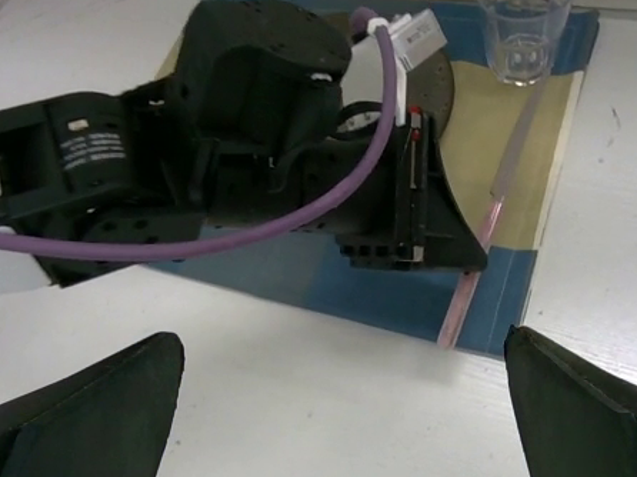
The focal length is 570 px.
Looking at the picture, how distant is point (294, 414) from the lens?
457 mm

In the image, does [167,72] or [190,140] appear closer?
[190,140]

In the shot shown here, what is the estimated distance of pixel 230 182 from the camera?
292 mm

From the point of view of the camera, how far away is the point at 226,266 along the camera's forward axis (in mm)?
538

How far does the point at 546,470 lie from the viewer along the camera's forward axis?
112 mm

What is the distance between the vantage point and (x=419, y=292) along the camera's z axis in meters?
0.47

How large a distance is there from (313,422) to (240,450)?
2.54 inches

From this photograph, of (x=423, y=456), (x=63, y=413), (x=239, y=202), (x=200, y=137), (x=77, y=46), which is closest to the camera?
(x=63, y=413)

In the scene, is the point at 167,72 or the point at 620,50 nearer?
the point at 620,50

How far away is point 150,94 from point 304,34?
90 millimetres

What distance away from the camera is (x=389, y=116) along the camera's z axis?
30.7 centimetres

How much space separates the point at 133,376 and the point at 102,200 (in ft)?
0.49

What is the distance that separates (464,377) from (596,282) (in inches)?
5.16

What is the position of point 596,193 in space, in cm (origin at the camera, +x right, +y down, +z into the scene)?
(23.8, -3.9, 46.8)

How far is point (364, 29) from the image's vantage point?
32.8 centimetres

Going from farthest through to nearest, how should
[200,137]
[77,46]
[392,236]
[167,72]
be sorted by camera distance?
[77,46] > [167,72] > [392,236] > [200,137]

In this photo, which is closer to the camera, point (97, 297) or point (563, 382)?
point (563, 382)

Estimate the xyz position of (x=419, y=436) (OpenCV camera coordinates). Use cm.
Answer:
(7.7, 15.1, 42.0)

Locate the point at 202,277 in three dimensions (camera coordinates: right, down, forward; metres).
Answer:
(-0.109, 0.037, 0.540)

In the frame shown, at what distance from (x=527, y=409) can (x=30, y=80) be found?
792mm

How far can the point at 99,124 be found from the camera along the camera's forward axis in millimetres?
271

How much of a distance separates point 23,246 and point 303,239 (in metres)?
0.31

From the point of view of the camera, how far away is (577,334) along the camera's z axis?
42.0 centimetres
